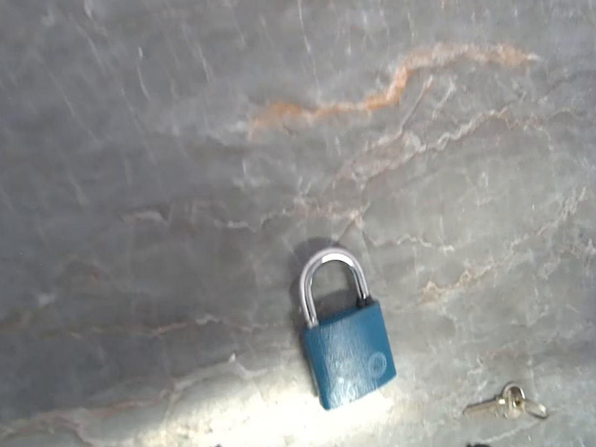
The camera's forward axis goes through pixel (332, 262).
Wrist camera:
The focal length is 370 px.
**Determine the 3D coordinates of the blue padlock in the camera frame, defined as x right, y down, z forward, and express them in centimetres.**
(0.3, 4.0, 15.8)

**With the camera at the origin and axes x right, y down, z forward, what are the coordinates of the key in centimetres?**
(9.5, 7.7, 21.3)

